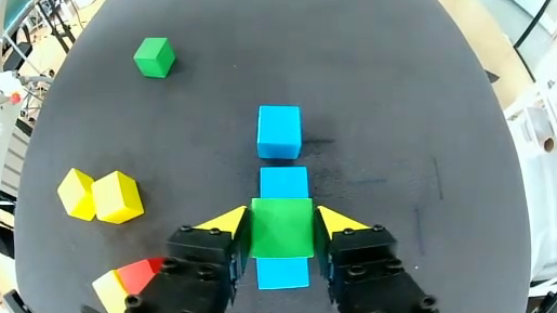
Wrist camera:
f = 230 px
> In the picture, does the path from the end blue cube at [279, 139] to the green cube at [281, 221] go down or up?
Down
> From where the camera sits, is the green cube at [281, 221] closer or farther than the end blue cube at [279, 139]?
Closer
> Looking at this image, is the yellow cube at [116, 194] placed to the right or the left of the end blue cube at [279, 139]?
Left
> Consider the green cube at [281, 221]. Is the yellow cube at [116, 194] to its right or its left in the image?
Left
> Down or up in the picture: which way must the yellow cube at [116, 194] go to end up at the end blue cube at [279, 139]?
Up
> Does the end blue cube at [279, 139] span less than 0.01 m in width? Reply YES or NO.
NO
